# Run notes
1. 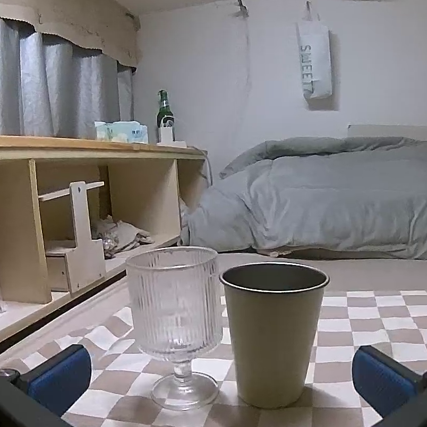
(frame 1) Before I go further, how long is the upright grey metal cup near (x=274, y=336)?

0.121 metres

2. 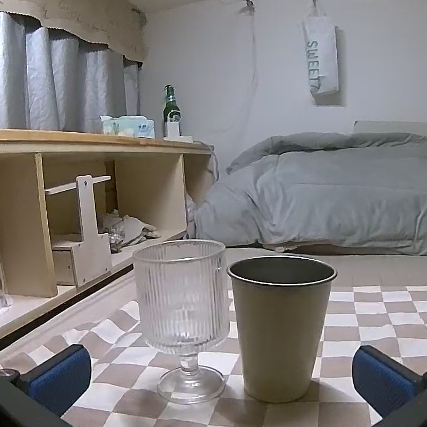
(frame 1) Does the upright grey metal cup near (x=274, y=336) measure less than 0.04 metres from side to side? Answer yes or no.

no

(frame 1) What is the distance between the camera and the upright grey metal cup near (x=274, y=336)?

0.282 metres

